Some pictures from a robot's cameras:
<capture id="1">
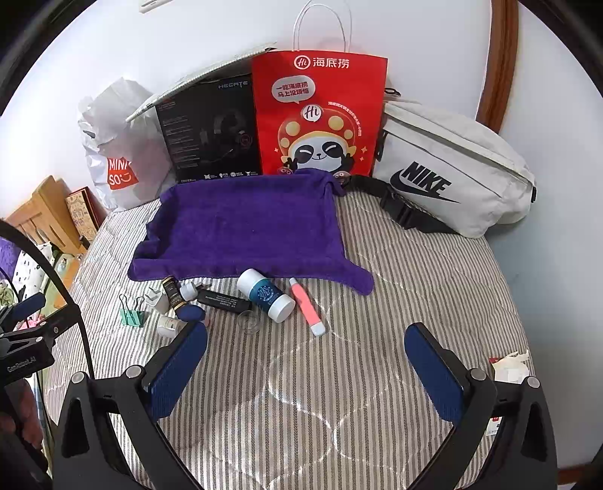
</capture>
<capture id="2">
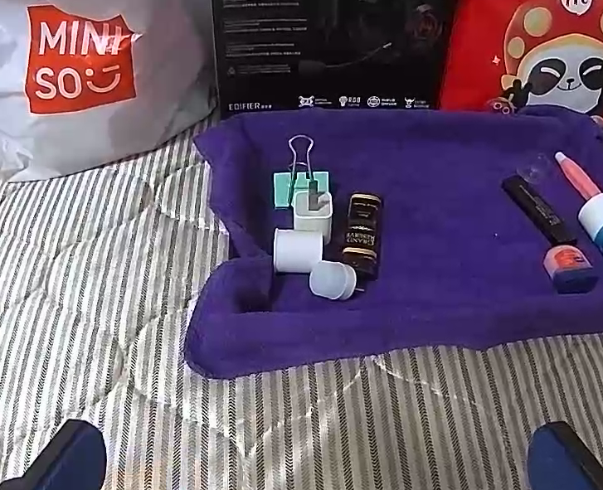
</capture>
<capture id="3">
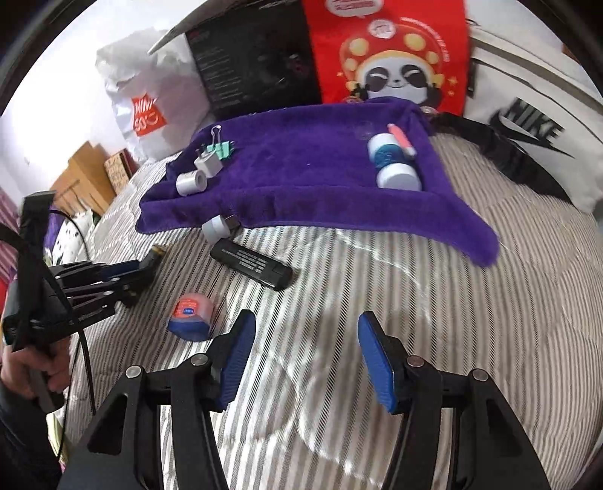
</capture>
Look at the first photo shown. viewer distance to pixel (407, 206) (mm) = 370
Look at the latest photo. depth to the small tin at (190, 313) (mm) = 153
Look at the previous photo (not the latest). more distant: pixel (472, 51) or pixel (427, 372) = pixel (472, 51)
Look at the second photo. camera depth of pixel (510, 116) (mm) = 424
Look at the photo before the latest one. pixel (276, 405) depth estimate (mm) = 283
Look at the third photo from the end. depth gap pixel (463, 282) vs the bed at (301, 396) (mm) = 90
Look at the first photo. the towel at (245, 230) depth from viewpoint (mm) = 384
